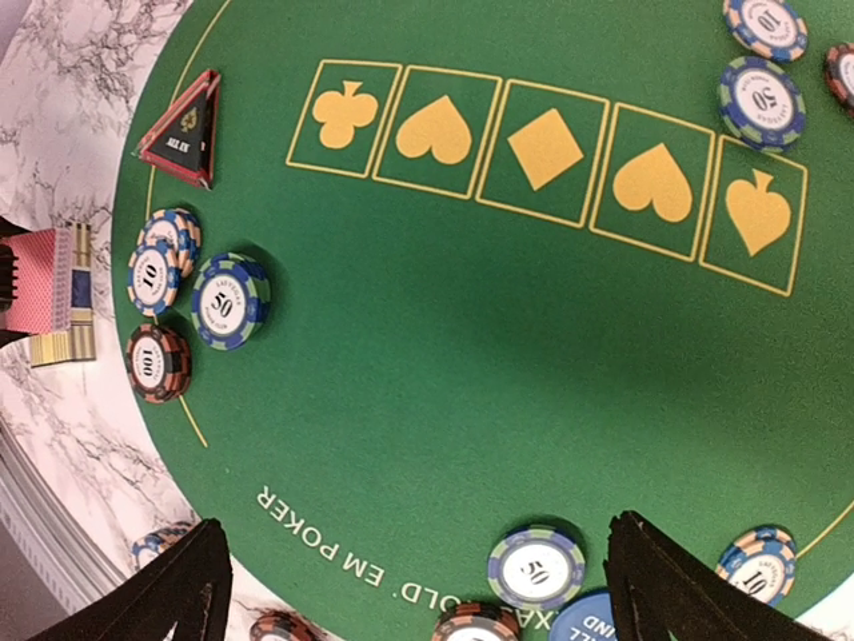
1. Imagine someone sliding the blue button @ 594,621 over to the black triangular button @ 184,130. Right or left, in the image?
left
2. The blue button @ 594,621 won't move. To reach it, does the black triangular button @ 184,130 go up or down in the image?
down
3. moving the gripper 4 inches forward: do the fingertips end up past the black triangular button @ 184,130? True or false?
False.
